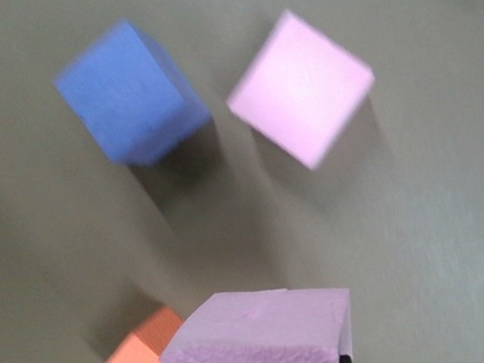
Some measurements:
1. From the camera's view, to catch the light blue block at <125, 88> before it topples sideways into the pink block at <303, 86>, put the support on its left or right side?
right
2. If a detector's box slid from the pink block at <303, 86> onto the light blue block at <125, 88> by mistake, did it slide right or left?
left
